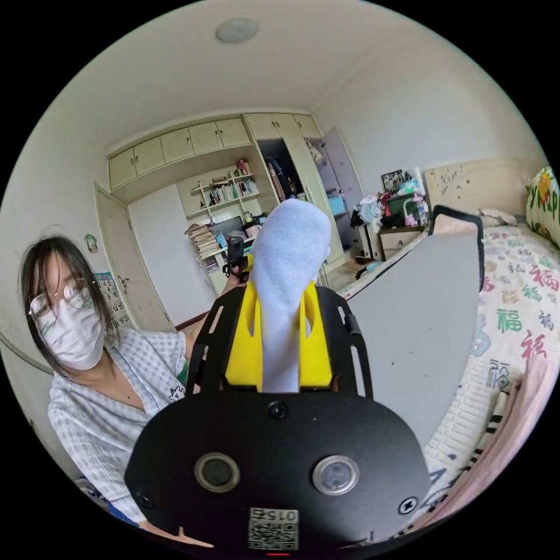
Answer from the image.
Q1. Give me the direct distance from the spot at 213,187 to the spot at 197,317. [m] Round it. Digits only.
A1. 2.1

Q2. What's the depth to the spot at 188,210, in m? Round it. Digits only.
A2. 2.2

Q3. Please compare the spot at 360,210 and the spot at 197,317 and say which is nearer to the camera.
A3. spot at 360,210

